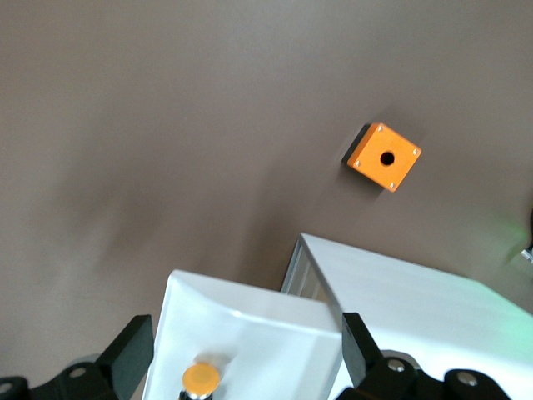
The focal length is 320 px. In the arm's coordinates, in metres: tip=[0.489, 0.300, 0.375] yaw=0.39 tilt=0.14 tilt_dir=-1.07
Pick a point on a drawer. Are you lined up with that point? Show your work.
Drawer: pixel (250, 320)
Where the gripper would land: (255, 180)
Gap right in the image ≈ -0.003 m
Gap up in the image ≈ -0.073 m
Image right, in the arm's axes = (cos(yaw), sin(yaw)) = (cos(0.39), sin(0.39)) = (0.925, 0.380)
Image up, in the arm's axes = (-sin(yaw), cos(yaw)) = (-0.380, 0.925)
Move = gap right × image right + gap up × image up = -0.003 × (0.925, 0.380) + (-0.073) × (-0.380, 0.925) = (0.025, -0.069) m
Goal = tip + move = (0.489, 0.300) + (0.025, -0.069) = (0.514, 0.231) m
Length of the move = √(0.025² + (-0.069)²) = 0.073 m
Lined up (within 0.02 m)? 0.073 ≥ 0.02, so no
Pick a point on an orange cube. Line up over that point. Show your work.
Orange cube: pixel (385, 156)
Where the gripper would land: (255, 180)
Gap right in the image ≈ 0.192 m
Gap up in the image ≈ 0.042 m
Image right, in the arm's axes = (cos(yaw), sin(yaw)) = (cos(0.39), sin(0.39)) = (0.925, 0.380)
Image up, in the arm's axes = (-sin(yaw), cos(yaw)) = (-0.380, 0.925)
Move = gap right × image right + gap up × image up = 0.192 × (0.925, 0.380) + 0.042 × (-0.380, 0.925) = (0.162, 0.112) m
Goal = tip + move = (0.489, 0.300) + (0.162, 0.112) = (0.651, 0.412) m
Length of the move = √(0.162² + 0.112²) = 0.197 m
Already lined up (within 0.02 m)? 0.197 ≥ 0.02, so no
